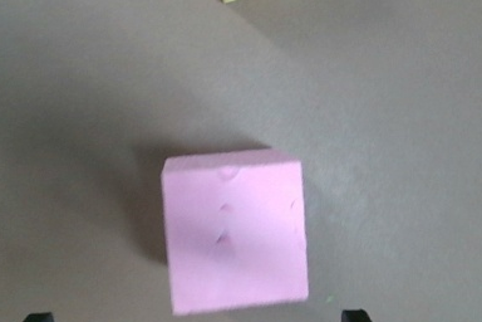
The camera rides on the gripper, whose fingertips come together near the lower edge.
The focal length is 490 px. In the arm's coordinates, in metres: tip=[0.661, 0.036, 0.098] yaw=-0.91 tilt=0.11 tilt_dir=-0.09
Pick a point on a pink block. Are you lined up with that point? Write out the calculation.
Pink block: at (235, 232)
Going straight down, the gripper lands at: (197, 273)
Offset right in the picture: about 0.018 m
Offset up in the picture: about 0.018 m
Picture right, in the arm's axes = (cos(yaw), sin(yaw)) = (cos(-0.91), sin(-0.91)) = (0.614, -0.790)
Picture up, in the arm's axes = (-sin(yaw), cos(yaw)) = (0.790, 0.614)
Move = offset right * picture right + offset up * picture up = 0.018 * (0.614, -0.790) + 0.018 * (0.790, 0.614) = (0.025, -0.003) m
Target = tip + move = (0.661, 0.036) + (0.025, -0.003) = (0.686, 0.033) m
Distance to move = sqrt(0.025^2 + (-0.003)^2) = 0.025 m
Lined up (within 0.02 m)? 0.025 >= 0.02, so no
